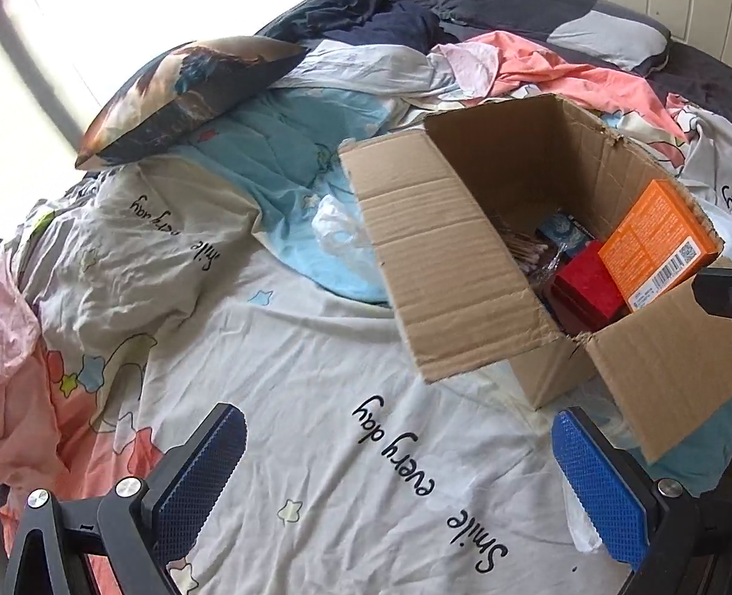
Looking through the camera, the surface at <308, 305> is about 17.0 in away.
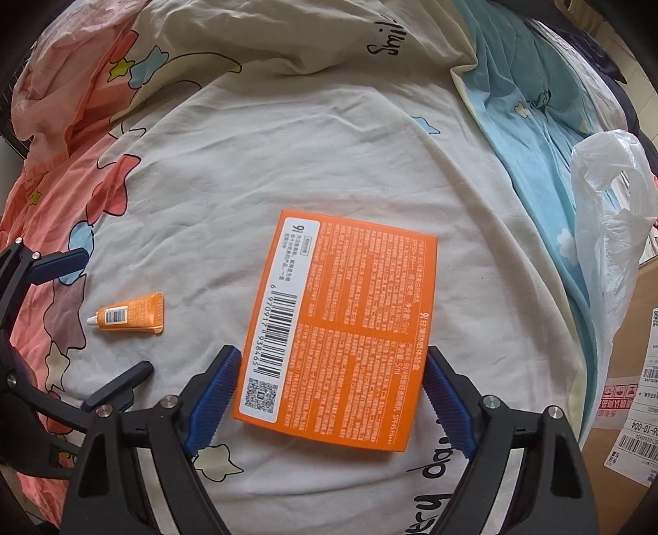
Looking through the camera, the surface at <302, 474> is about 3.9 in away.
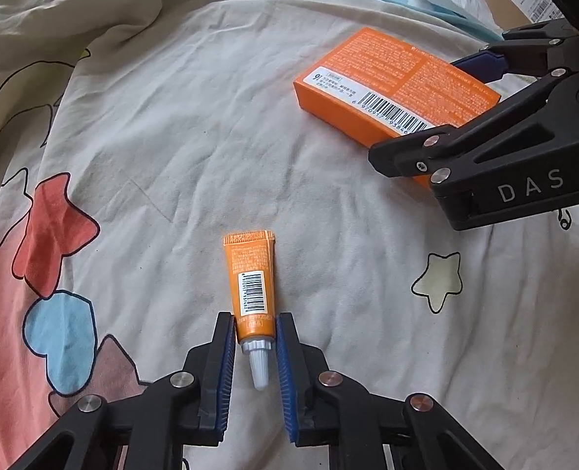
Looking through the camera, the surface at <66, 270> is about 5.4 in away.
